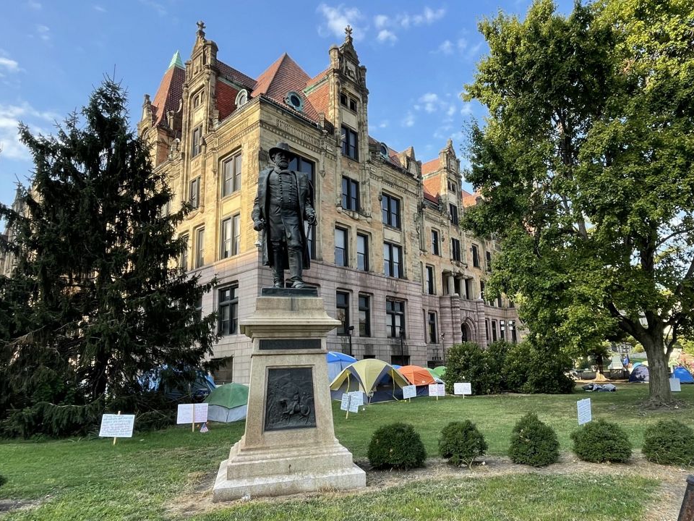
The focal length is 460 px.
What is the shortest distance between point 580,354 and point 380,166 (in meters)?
22.7

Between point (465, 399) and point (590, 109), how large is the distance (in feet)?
47.0

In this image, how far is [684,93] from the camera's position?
508 inches

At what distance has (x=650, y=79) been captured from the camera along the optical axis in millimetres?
14145

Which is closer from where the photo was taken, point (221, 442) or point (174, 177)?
point (221, 442)

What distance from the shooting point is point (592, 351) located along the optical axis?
13778 millimetres

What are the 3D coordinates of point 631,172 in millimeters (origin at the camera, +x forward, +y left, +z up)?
(12433, -8180, 2526)

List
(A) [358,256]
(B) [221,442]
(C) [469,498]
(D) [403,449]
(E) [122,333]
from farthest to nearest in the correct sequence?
1. (A) [358,256]
2. (E) [122,333]
3. (B) [221,442]
4. (D) [403,449]
5. (C) [469,498]

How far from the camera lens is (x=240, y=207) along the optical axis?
27.4 m

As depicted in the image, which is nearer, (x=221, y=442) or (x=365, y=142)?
(x=221, y=442)

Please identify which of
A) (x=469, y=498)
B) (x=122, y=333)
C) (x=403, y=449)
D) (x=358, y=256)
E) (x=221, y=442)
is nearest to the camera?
(x=469, y=498)

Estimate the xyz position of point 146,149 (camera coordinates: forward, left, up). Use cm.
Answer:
(1715, 709, 396)

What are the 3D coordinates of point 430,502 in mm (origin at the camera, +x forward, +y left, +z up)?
(5699, -1062, -3050)

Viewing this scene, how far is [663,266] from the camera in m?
14.5

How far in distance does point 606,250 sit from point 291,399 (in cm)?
1174

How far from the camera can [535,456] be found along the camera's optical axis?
7.49 meters

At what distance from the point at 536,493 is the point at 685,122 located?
42.1 feet

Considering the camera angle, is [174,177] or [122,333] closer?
[122,333]

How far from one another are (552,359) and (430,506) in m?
19.5

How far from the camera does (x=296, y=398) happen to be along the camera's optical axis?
7134mm

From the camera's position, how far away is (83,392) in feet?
48.7

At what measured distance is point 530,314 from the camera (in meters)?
14.5

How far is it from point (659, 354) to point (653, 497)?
468 inches
